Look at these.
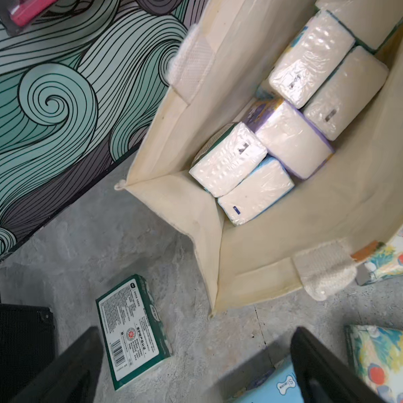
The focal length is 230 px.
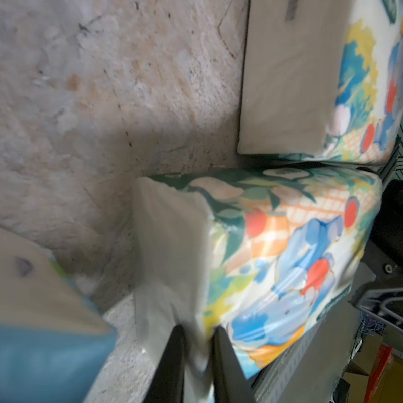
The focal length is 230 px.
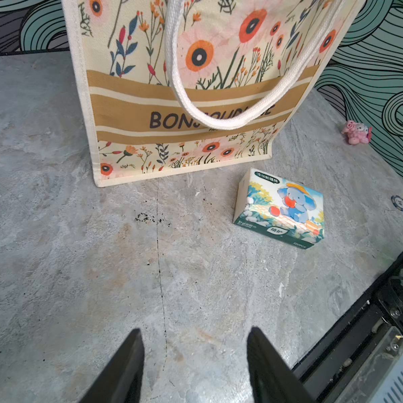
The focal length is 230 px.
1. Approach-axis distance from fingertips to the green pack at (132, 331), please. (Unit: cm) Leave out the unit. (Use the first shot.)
18.2
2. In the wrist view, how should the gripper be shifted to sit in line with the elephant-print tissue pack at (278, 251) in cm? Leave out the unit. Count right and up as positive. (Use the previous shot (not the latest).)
[+3.3, +3.2]
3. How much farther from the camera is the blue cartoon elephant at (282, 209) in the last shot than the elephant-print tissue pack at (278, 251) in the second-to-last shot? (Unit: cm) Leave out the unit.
27.8
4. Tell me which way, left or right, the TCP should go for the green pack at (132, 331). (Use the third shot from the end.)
left
